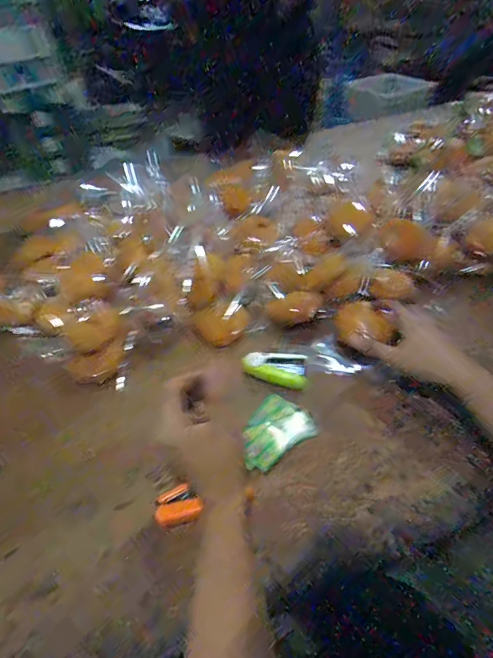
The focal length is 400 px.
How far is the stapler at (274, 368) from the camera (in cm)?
55.7
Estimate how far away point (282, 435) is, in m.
0.481
